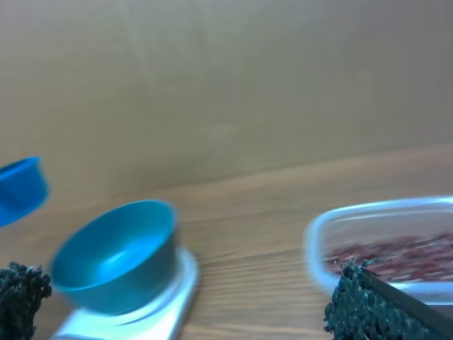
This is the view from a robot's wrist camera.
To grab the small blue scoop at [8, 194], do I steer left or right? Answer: That's left.
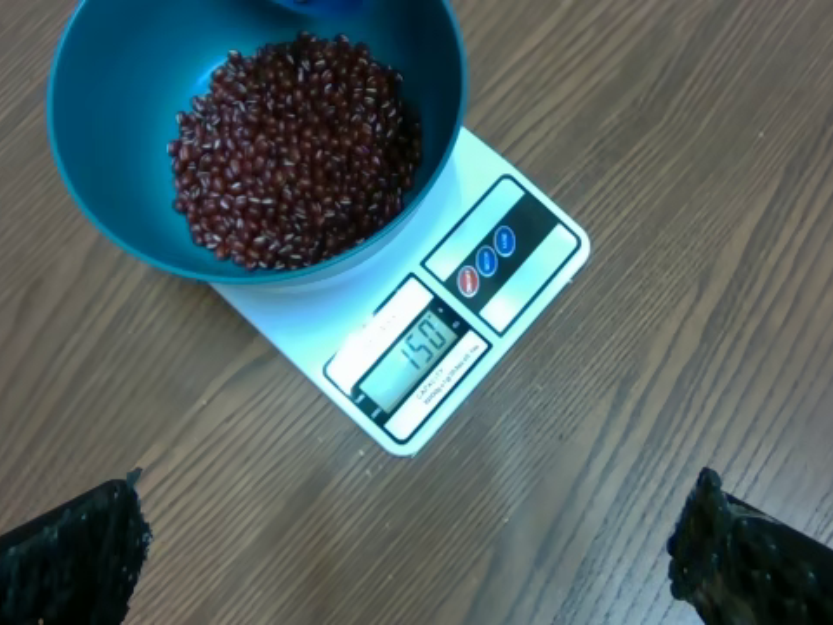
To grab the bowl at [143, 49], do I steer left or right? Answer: That's left.
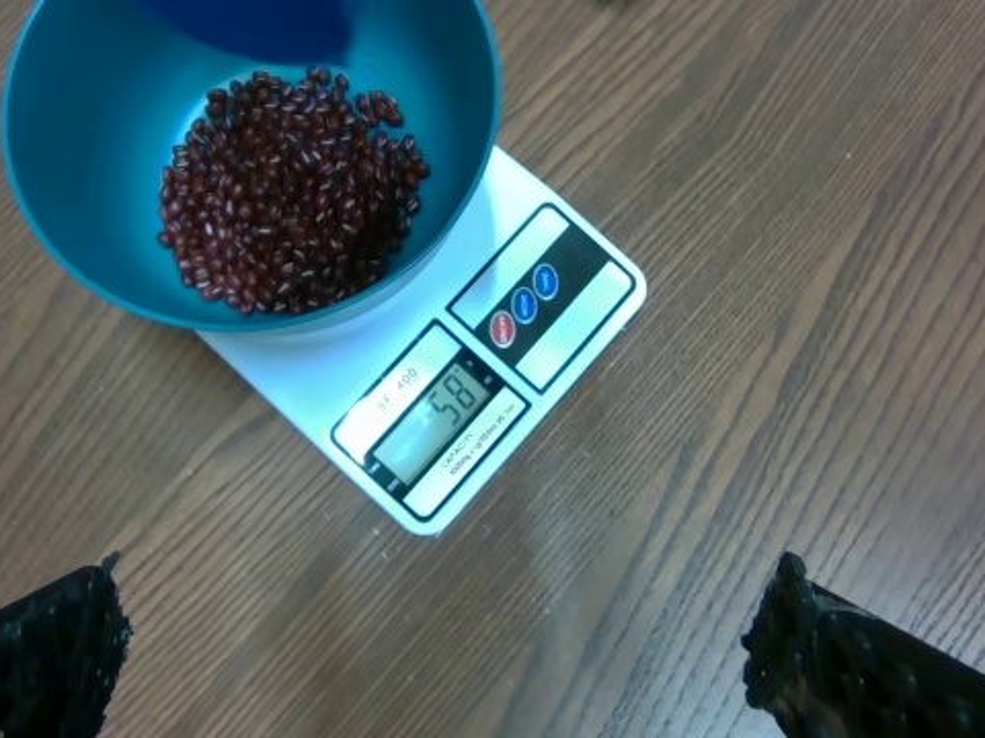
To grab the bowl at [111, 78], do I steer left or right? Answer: That's left.
